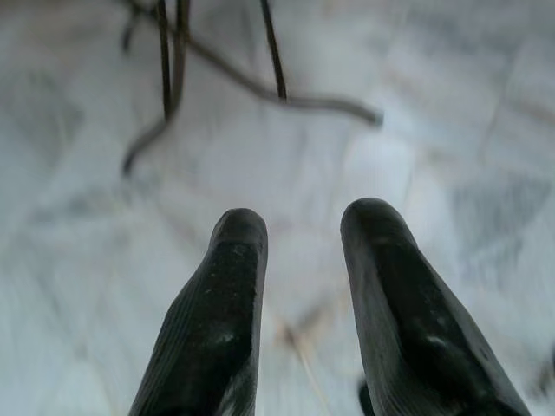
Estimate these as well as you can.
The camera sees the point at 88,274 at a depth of 82 cm.
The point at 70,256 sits 85 cm from the camera.
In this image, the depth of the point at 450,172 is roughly 75 cm.
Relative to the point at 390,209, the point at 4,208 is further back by 85 cm.
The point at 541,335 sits 59 cm from the camera.
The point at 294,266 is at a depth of 73 cm.
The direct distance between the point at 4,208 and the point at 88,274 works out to 36 cm.
